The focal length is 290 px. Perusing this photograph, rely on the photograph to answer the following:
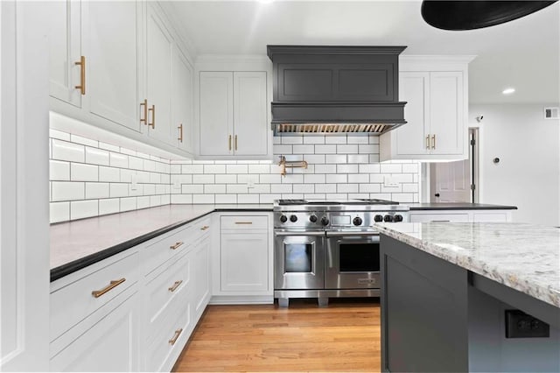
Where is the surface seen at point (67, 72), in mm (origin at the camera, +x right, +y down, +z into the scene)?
(-840, -452, 1165)

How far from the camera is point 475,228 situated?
4.06 ft

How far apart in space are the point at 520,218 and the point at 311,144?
4.56 m

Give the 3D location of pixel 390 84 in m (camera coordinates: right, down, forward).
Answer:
(1.09, -1.01, 2.91)

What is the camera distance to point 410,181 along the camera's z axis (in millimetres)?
3408

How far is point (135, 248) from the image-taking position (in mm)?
1169

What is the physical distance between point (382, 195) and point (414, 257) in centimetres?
237

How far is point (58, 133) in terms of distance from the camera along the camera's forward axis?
158 cm

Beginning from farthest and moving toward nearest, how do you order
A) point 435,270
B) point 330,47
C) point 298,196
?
point 298,196 → point 330,47 → point 435,270

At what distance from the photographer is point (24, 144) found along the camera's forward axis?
501 millimetres

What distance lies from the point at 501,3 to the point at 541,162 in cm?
585

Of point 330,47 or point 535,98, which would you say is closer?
point 330,47

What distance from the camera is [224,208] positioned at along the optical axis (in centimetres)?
276

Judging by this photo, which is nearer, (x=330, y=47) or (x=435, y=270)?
(x=435, y=270)

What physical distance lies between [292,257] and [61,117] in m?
2.07

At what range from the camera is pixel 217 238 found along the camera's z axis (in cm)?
273

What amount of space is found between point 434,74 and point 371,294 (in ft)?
7.64

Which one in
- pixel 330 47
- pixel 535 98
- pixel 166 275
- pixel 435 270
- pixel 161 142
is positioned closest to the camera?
pixel 435 270

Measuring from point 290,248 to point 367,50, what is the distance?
2.04 metres

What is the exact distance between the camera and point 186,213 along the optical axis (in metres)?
2.27

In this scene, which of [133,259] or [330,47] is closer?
[133,259]

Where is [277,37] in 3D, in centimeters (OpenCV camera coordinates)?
(-2, -134, 265)

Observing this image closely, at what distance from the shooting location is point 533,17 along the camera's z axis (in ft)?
7.73
